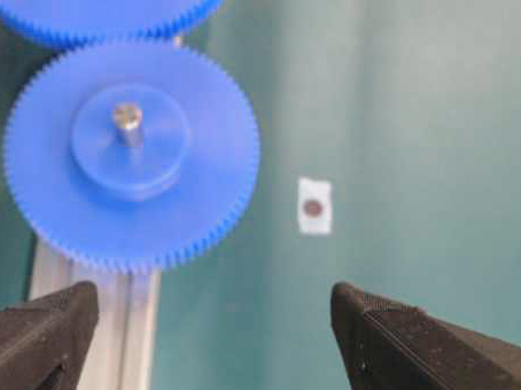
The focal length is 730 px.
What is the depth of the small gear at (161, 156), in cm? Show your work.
Real size ≈ 12.8 cm
Endpoints: (5, 156), (258, 156)
Size in pixels = 258 − 5 = 253 px
Depth = focal length × real size ÷ size in pixels = 730 × 12.8 ÷ 253 = 36.9 cm
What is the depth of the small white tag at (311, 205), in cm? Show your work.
Real size ≈ 2.0 cm
Endpoints: (297, 205), (332, 205)
Size in pixels = 332 − 297 = 35 px
Depth = focal length × real size ÷ size in pixels = 730 × 2.0 ÷ 35 = 41.7 cm
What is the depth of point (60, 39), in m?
0.394
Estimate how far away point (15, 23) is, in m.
0.400
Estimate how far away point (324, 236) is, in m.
0.424
